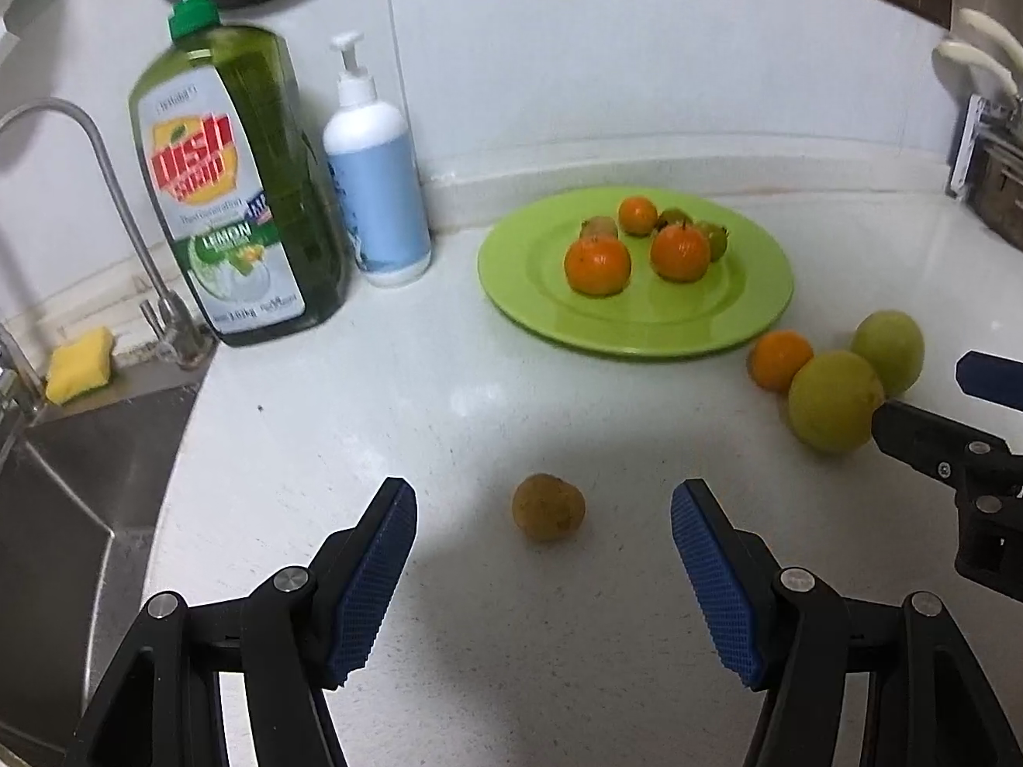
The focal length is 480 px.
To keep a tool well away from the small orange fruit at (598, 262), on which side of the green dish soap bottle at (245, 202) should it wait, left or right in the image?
Left
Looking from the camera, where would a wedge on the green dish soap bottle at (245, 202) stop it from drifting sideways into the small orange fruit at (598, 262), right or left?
Right
